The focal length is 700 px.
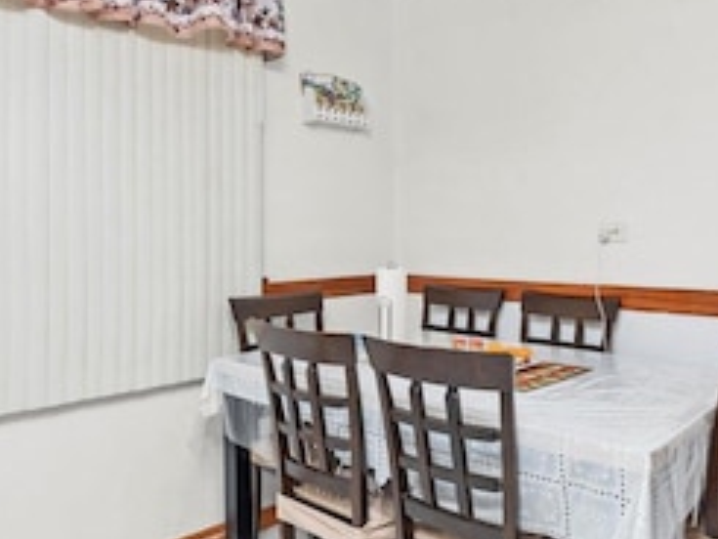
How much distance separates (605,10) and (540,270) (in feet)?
3.63

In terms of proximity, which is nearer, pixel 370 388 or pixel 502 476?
pixel 502 476

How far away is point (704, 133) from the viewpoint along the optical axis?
7.84ft

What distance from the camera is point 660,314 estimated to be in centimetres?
255

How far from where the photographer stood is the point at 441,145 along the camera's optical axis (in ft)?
11.2

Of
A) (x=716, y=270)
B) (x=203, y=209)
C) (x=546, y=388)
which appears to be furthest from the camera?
(x=203, y=209)

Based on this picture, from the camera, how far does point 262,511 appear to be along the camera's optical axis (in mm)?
3115

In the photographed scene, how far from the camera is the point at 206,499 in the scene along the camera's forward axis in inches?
115

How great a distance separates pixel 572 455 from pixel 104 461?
1782 millimetres

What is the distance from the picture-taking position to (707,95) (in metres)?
2.37

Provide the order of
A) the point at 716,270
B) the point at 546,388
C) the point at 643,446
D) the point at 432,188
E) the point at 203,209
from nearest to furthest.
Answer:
the point at 643,446
the point at 546,388
the point at 716,270
the point at 203,209
the point at 432,188

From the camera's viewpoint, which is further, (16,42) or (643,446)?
(16,42)

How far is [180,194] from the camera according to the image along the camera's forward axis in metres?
2.79

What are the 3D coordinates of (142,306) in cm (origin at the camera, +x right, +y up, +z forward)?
(-77, -12, 271)

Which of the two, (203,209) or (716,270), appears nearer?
(716,270)

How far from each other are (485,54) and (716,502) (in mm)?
2176

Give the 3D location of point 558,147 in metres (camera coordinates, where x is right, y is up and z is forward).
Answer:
(0.86, 0.52, 2.88)

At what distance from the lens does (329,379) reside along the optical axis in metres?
2.20

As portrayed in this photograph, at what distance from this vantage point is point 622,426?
5.26 feet

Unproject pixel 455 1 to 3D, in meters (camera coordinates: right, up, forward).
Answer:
(0.49, 1.30, 3.29)

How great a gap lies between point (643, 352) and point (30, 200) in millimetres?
2230

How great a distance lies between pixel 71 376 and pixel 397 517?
133cm

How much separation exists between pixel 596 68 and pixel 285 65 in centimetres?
136
